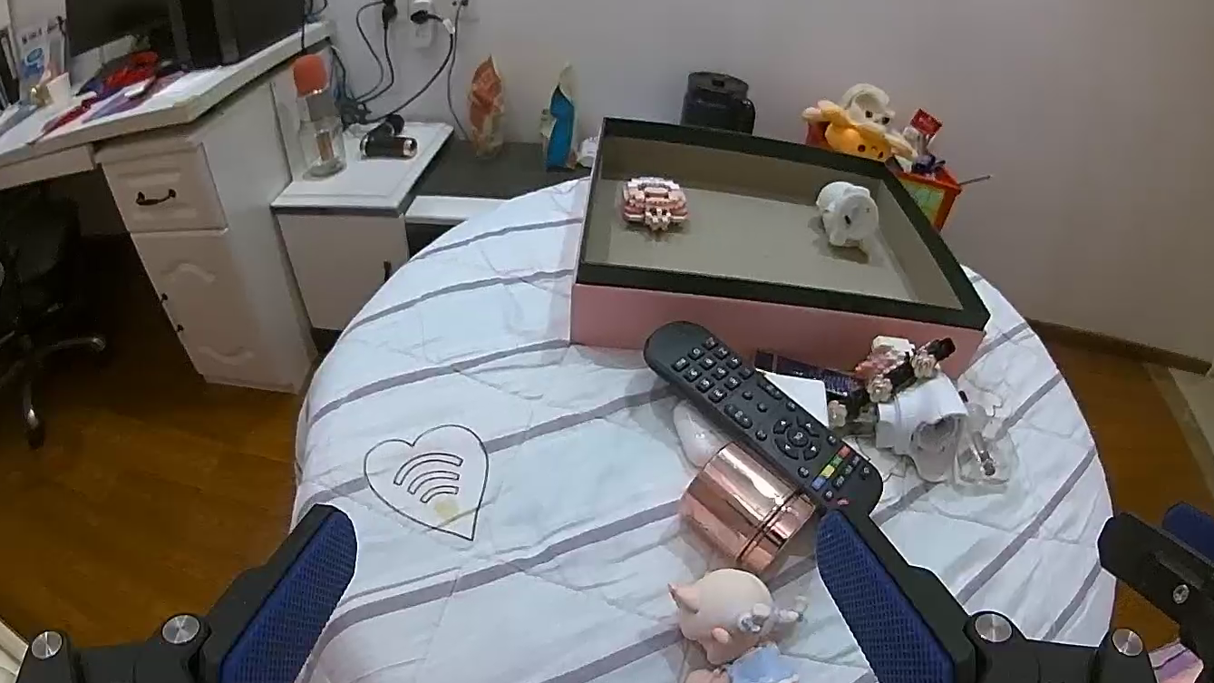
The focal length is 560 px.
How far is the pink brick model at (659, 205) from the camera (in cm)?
44.8
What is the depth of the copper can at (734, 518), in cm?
25.0
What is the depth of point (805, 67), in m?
1.072
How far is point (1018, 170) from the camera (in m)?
1.120
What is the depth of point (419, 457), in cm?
27.6
